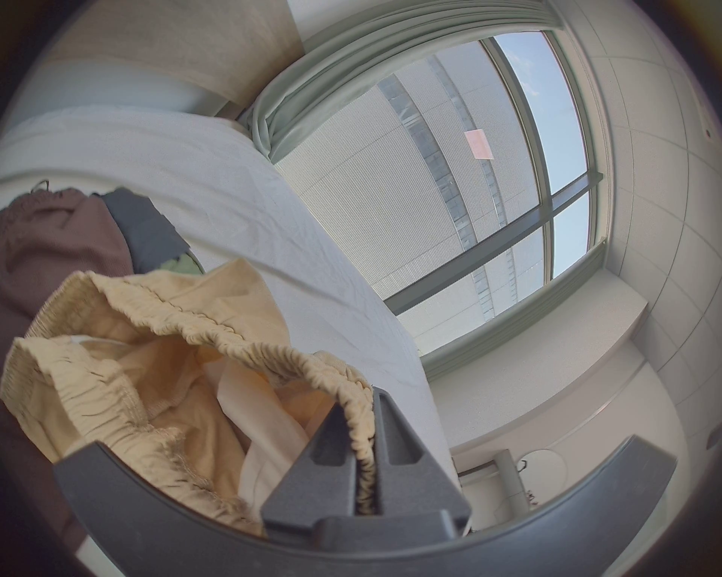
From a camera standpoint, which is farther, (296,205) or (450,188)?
(450,188)

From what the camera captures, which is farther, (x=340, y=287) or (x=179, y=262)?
(x=340, y=287)

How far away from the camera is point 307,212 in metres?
0.940

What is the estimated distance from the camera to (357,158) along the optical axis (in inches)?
39.67

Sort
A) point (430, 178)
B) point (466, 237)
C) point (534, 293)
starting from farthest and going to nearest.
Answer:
1. point (534, 293)
2. point (466, 237)
3. point (430, 178)

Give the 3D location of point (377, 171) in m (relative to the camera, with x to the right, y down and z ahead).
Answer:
(0.108, -0.702, 1.056)

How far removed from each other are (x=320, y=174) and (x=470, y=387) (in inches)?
90.86

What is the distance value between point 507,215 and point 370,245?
44.27 inches

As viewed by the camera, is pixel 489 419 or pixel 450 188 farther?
pixel 489 419

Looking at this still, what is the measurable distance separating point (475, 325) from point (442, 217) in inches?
46.18

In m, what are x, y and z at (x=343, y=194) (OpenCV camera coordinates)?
(-0.100, -0.574, 1.111)

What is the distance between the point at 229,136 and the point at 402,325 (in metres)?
1.601

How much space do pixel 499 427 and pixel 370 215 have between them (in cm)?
215.8

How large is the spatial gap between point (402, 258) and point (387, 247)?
0.146 meters

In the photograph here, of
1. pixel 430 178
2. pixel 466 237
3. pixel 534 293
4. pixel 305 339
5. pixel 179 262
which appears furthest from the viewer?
pixel 534 293

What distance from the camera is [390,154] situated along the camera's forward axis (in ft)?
3.300

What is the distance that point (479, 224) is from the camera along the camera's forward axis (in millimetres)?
1288

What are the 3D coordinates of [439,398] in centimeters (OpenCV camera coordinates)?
(86.3, 118.9, 185.0)

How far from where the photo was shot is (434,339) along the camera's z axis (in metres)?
1.806

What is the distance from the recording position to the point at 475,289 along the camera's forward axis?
1529 millimetres

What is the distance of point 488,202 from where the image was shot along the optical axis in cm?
119.5

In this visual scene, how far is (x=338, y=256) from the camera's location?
1012 mm

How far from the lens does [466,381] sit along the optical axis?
5.903 feet
